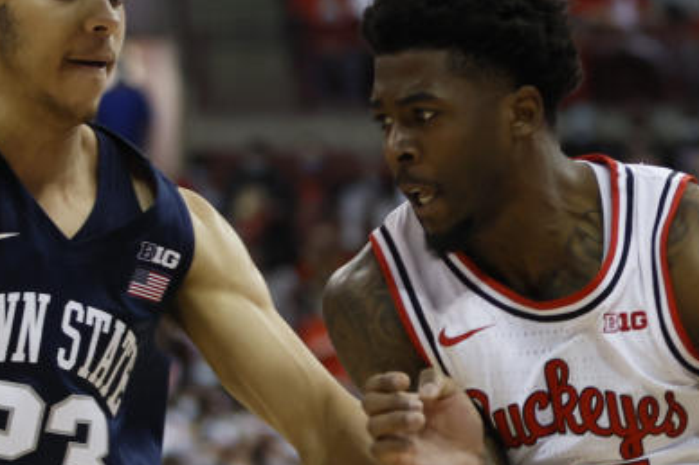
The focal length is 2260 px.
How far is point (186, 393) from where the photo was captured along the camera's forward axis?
55.2 feet

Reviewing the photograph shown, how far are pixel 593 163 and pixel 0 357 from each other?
1331 millimetres

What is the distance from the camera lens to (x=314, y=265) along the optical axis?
62.3 feet

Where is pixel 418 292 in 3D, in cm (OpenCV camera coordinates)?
(14, 12, 449)

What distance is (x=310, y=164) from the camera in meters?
20.6

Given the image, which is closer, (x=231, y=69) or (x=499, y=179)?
(x=499, y=179)

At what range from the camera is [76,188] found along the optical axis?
160 inches

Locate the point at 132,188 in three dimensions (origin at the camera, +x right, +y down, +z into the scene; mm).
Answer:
(-396, -80, 4131)

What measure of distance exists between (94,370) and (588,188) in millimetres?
1111

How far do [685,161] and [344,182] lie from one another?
3.13 metres

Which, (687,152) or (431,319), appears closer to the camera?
(431,319)

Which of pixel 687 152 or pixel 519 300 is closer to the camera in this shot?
pixel 519 300

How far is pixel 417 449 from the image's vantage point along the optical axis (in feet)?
13.2

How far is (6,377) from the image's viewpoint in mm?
3820

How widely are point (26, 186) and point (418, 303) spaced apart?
0.89 m

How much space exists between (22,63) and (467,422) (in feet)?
3.37

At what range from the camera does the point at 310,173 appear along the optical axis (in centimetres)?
2053

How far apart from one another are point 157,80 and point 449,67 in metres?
17.4

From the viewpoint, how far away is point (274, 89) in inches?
896

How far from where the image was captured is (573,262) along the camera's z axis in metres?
4.36

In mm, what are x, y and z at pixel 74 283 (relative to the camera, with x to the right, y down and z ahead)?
(-476, 89, 3911)
